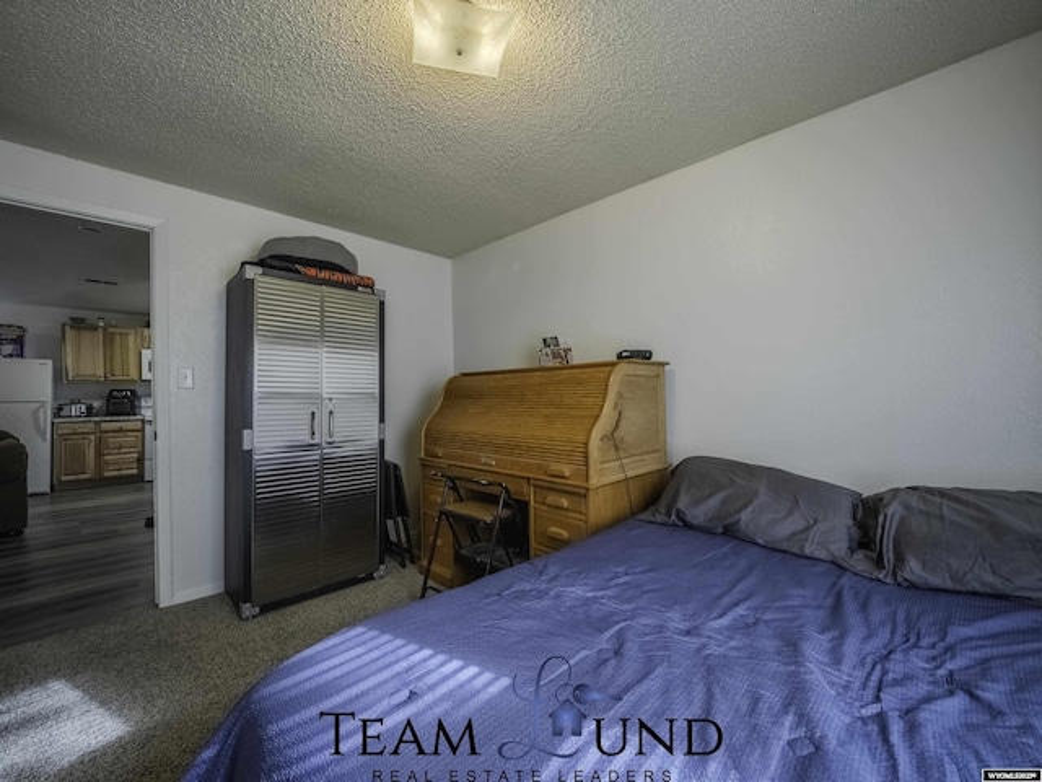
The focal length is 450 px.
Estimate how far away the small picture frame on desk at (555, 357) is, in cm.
298.9
